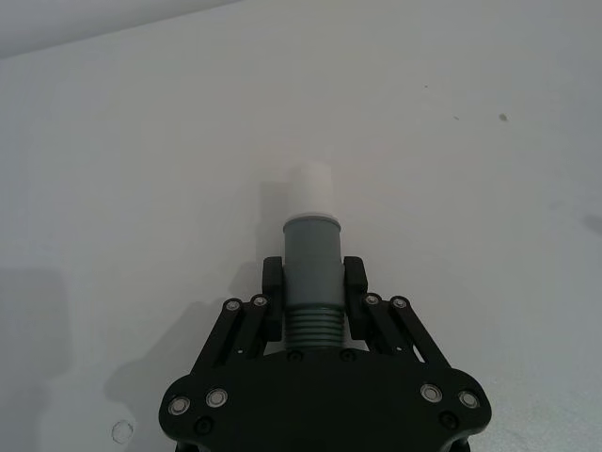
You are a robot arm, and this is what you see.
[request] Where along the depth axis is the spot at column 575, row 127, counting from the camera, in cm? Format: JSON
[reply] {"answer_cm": 23.3}
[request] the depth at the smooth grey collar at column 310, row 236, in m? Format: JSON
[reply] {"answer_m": 0.155}
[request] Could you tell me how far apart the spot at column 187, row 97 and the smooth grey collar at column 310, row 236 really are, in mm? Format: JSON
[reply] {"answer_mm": 140}
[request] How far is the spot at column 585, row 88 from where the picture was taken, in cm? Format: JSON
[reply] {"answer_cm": 25.5}
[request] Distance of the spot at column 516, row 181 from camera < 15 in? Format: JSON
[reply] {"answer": true}
